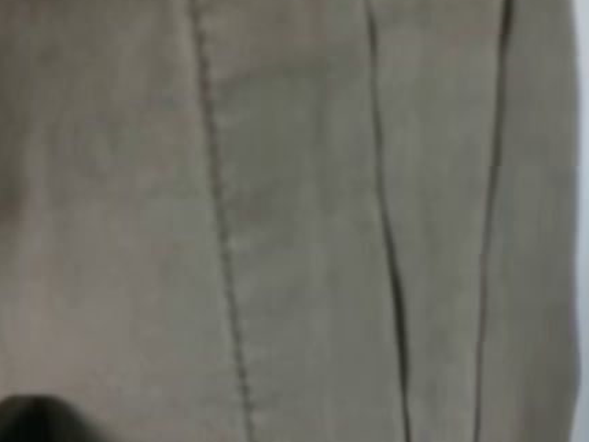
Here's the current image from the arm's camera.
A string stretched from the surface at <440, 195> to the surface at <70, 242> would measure 5 cm.
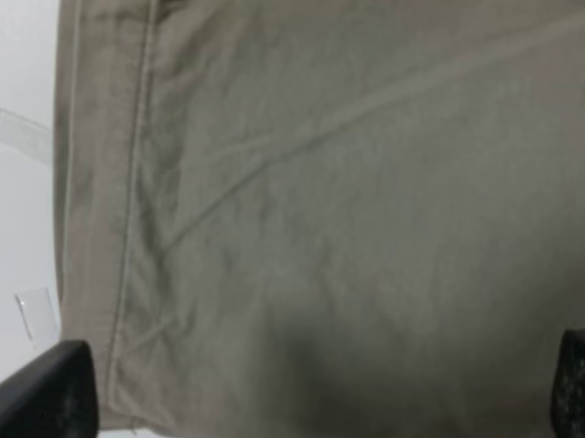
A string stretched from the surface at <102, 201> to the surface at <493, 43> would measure 15 cm.
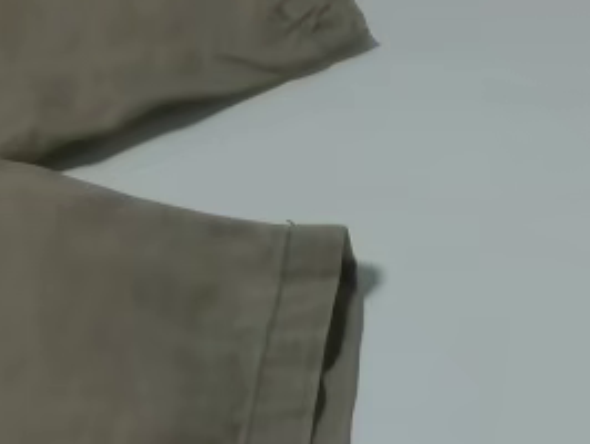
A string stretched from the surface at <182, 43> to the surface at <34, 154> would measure 9 cm.
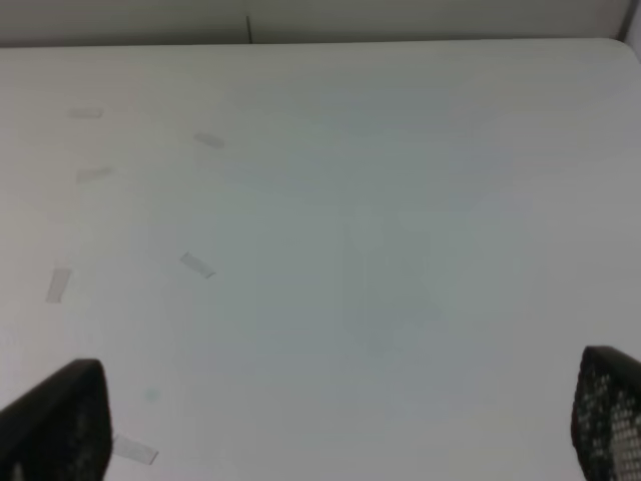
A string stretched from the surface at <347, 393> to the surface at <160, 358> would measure 13 cm.
